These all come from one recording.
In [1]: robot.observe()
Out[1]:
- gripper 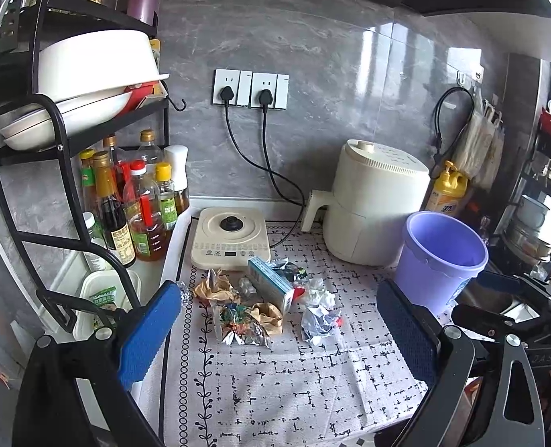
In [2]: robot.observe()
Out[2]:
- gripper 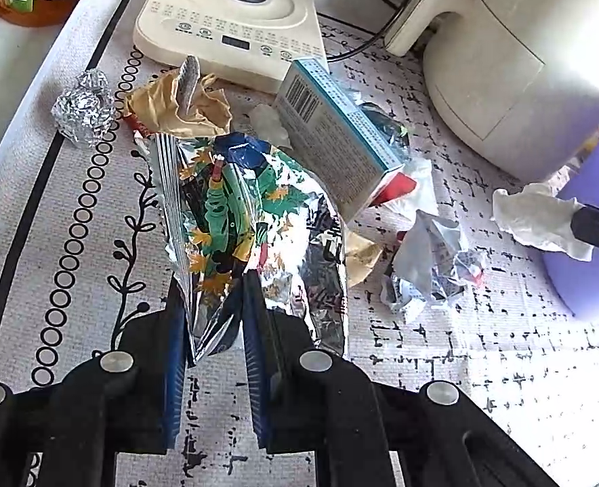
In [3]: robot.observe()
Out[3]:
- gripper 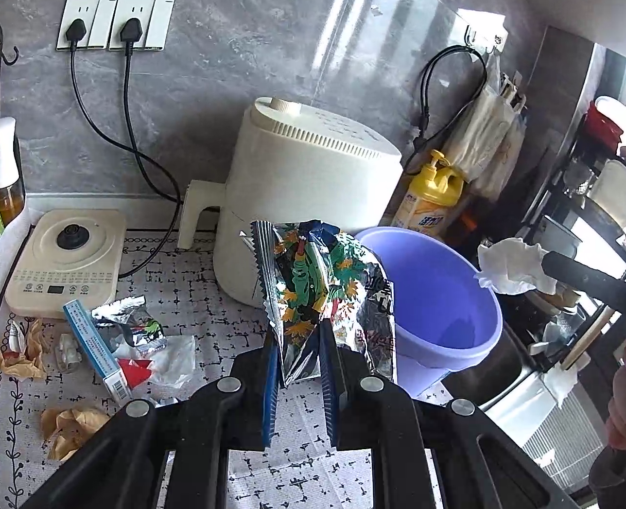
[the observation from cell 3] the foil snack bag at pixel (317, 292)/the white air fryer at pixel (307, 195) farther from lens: white air fryer
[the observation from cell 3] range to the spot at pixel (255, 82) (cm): 40.7
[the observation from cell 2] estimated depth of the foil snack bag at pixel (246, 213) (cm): 12.0
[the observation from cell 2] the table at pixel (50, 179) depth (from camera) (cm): 21.4
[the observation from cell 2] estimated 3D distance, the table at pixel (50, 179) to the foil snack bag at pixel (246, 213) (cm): 16.4
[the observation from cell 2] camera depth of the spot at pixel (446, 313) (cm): 29.4
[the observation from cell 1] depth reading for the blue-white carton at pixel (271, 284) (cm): 41.3
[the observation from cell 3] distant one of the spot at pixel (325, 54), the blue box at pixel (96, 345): spot at pixel (325, 54)
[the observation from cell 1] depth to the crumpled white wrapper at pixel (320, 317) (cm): 37.0
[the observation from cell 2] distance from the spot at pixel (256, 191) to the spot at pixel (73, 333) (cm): 12.8
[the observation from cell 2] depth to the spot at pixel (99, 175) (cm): 23.0
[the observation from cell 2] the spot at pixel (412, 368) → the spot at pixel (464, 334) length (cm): 6.2
